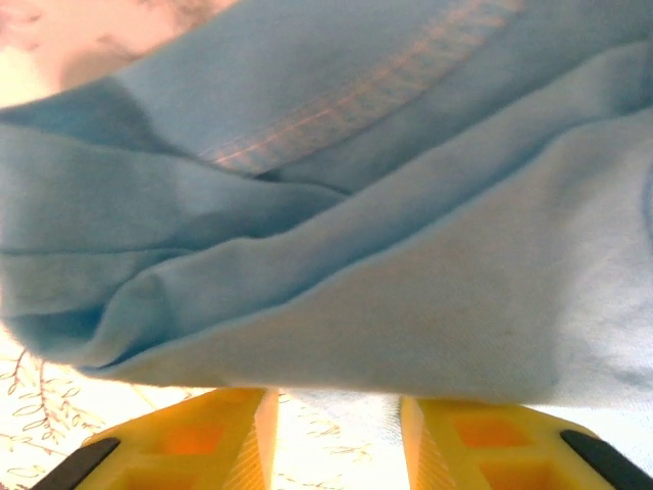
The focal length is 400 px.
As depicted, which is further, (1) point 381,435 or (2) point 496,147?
(1) point 381,435

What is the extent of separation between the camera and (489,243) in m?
0.070

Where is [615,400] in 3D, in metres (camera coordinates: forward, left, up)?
(0.085, -0.061, -0.033)

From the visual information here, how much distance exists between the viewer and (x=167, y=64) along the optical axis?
0.192ft

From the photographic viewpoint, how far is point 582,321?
7.6 cm

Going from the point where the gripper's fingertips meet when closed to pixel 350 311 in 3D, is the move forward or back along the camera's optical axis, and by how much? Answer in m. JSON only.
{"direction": "back", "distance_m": 0.017}

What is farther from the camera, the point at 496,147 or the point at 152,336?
the point at 152,336

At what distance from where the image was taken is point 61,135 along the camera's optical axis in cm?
6.4

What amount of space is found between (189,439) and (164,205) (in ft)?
0.139

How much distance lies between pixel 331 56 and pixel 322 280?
0.039 meters

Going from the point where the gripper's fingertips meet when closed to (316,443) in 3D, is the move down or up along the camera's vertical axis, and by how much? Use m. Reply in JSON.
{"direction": "down", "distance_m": 0.019}

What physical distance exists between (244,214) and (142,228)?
0.064 ft

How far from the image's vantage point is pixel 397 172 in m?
0.065

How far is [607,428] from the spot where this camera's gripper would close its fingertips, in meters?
0.069

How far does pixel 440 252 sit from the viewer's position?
0.234 feet

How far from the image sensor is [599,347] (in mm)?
79

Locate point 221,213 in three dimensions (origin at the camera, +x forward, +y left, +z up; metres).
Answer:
(0.071, 0.019, 0.006)

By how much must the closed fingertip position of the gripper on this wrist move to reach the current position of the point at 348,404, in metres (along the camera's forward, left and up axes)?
(0.001, -0.003, -0.004)

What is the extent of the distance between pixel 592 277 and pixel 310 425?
0.073m

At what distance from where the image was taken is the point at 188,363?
8.3 centimetres

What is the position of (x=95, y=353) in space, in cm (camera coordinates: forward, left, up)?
(8.4, 5.0, -2.3)

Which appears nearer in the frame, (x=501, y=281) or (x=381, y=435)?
(x=501, y=281)

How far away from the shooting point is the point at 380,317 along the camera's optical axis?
0.076 metres

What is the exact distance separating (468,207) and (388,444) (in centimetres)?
7.1

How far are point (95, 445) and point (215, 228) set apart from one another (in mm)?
39
